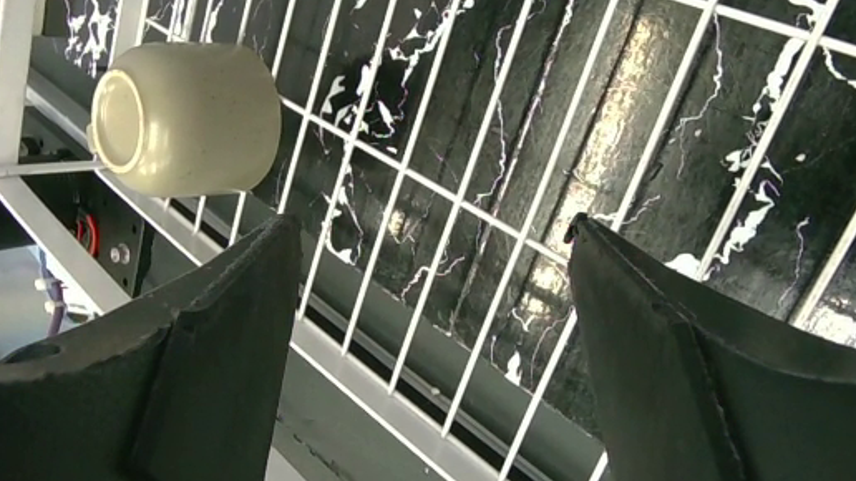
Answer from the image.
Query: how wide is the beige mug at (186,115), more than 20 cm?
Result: No
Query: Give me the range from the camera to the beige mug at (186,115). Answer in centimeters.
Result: 24.0
